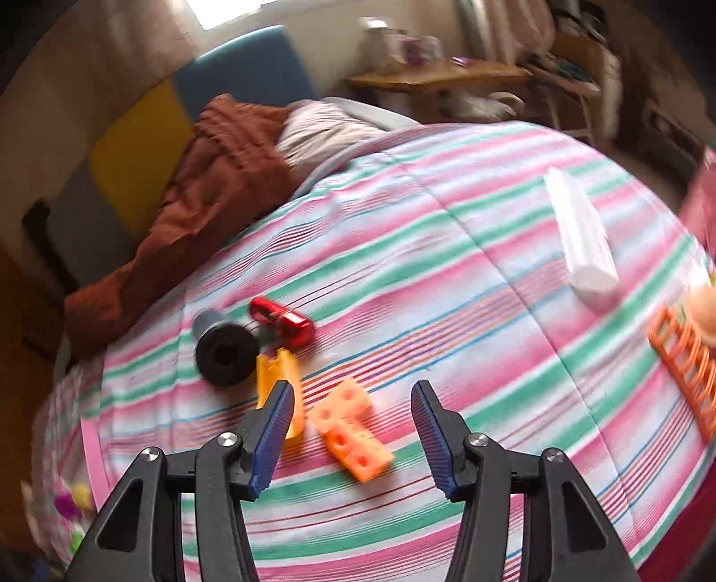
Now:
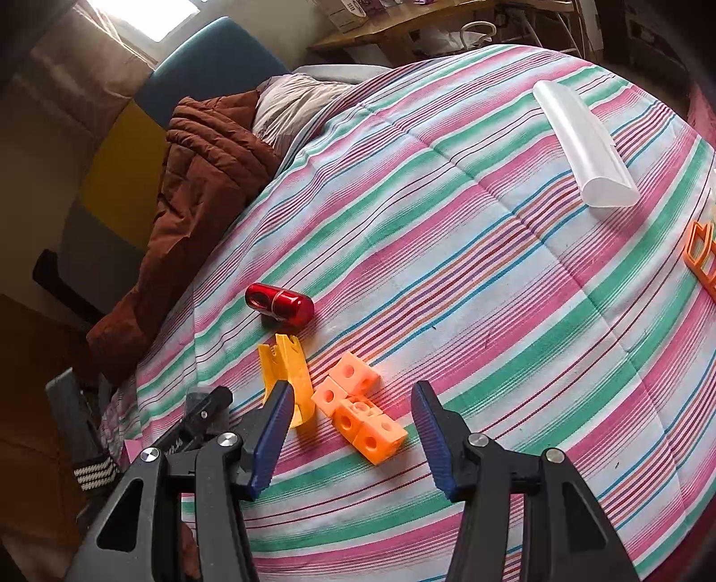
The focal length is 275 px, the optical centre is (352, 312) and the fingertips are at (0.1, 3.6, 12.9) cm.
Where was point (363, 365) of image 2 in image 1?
[361, 391]
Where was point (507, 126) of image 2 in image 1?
[516, 204]
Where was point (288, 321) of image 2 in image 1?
[287, 339]
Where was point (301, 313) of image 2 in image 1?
[305, 334]
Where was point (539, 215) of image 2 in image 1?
[529, 287]
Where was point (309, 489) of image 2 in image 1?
[285, 502]
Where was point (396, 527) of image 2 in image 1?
[369, 545]
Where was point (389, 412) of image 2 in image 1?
[380, 436]
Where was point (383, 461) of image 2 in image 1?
[369, 480]
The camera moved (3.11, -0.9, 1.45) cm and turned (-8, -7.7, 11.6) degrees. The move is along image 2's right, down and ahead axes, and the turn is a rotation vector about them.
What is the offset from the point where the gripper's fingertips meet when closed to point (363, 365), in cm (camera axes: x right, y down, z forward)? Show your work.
Match in image 1: (361, 391)
Lens distortion: small
Corrected for the turn = (361, 391) rotated by (8, 7.7, -11.6) degrees = (409, 345)
Parallax in x = 409 - 363 = 46 px
Pixels from centre = 409 - 352 = 57 px
Depth = (focal length × move right - pixels from centre × move ahead) / parallax = (275 × 3.11 - 57 × 1.45) / 46 = (855.25 - 82.65) / 46 = 772.6 / 46 = 16.8 cm
Right of the camera = (x - centre x) × depth / focal length = (363 - 352) × 16.8 / 275 = 0.7 cm
Down from the camera = (y - centre y) × depth / focal length = (365 - 312) × 16.8 / 275 = 3.2 cm
Offset = (right, down, depth) - fingertips = (0.7, 3.2, 16.8) - (0.1, 3.6, 12.9) = (0.6, -0.4, 3.9) cm
Between the fingers? no
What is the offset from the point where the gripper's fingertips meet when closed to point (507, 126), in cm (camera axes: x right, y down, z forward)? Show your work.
Match in image 1: (516, 204)
Lens distortion: too large to triangulate
Estimated depth ≈ 17.9 cm
Right of the camera ≈ 14.3 cm
Down from the camera ≈ -17.2 cm
Offset = (right, down, depth) - fingertips = (14.3, -17.2, 17.9) - (0.1, 3.6, 12.9) = (14.2, -20.8, 5.0) cm
Between the fingers? no
